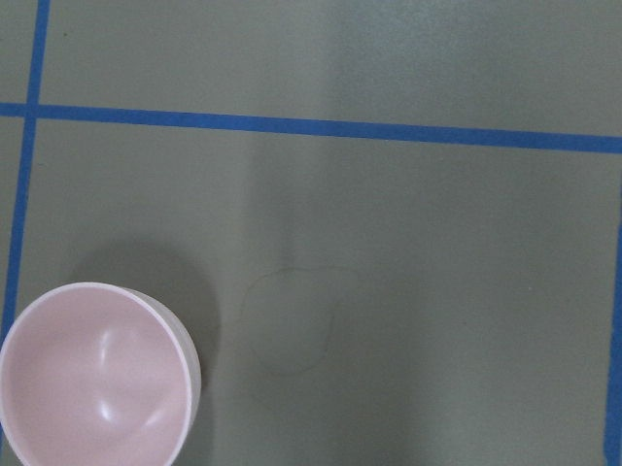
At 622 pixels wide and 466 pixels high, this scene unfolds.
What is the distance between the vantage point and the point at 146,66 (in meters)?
0.315

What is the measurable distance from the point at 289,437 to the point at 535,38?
0.298 m

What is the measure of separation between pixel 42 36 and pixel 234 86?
154 millimetres

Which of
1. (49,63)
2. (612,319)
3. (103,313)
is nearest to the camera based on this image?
(612,319)

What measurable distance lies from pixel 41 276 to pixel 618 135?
39.5 cm

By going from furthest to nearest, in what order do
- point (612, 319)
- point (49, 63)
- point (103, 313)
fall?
1. point (49, 63)
2. point (103, 313)
3. point (612, 319)

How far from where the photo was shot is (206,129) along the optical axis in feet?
1.009

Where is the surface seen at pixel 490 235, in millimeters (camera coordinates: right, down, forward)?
(111, 2, 279)

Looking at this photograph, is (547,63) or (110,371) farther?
(110,371)

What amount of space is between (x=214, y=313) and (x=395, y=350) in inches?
4.80

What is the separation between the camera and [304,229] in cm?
29.6

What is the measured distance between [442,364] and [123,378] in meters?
0.215

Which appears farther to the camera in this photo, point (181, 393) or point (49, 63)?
point (49, 63)

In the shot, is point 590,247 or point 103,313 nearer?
point 590,247

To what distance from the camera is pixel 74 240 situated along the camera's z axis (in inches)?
12.60

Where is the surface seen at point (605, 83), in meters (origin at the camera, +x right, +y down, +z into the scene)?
(0.179, -0.090, 0.271)

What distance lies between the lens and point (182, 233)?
0.308 m

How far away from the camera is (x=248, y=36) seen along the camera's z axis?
0.305m

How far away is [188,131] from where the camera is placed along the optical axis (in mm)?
309

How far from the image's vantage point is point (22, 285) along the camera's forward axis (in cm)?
32.6

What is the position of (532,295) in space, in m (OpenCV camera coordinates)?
(0.135, 0.039, 0.274)

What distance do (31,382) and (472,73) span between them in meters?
0.344

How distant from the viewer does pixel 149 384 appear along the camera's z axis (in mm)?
308
